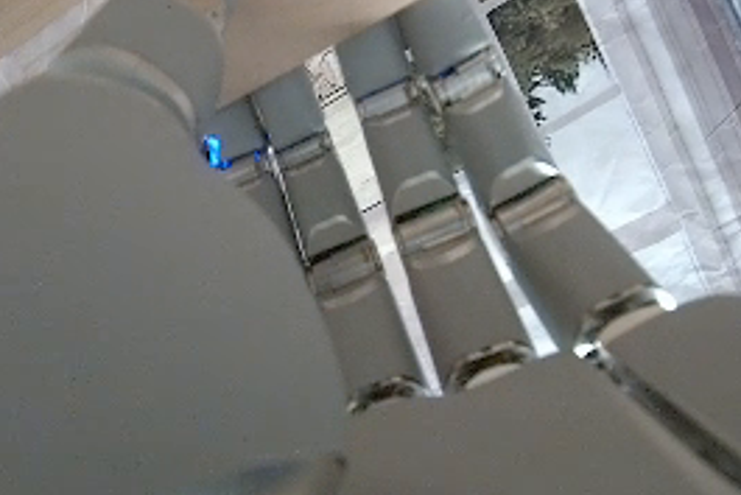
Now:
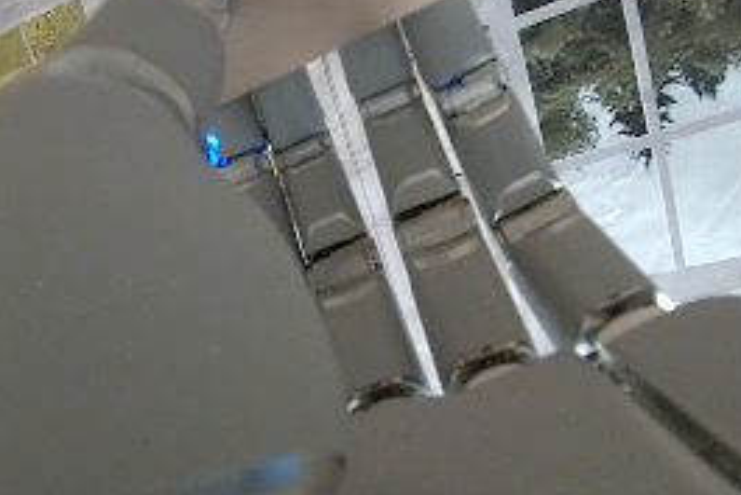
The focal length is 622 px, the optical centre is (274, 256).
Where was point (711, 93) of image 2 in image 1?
[571, 88]
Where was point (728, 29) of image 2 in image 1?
[571, 33]
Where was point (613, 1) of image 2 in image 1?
hidden
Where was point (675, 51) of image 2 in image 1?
[533, 60]
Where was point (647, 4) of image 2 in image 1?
[500, 26]
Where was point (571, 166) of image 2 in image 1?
hidden
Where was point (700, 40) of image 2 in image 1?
[551, 46]
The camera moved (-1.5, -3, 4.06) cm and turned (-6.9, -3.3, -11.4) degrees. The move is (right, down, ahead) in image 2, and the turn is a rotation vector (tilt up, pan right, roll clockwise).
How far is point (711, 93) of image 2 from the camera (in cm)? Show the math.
Same point in image 1: (571, 88)
Lens distortion: small, but non-square pixels can throw off triangulation
Estimated depth ~ 51.1 cm
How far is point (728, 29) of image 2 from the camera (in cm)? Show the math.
Same point in image 1: (571, 33)
Lens distortion: small, but non-square pixels can throw off triangulation
Estimated depth ~ 49.7 cm
